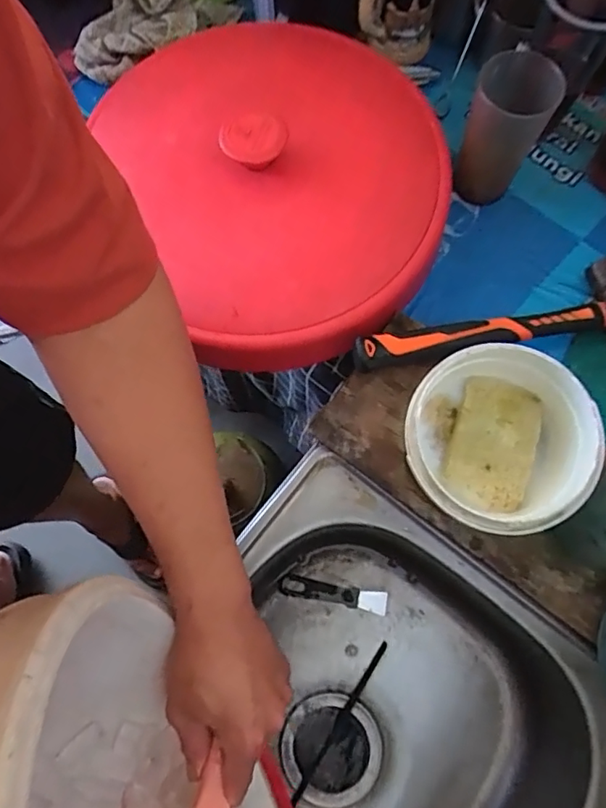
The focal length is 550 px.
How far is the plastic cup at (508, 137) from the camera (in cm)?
54.4
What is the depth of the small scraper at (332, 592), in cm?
63.4
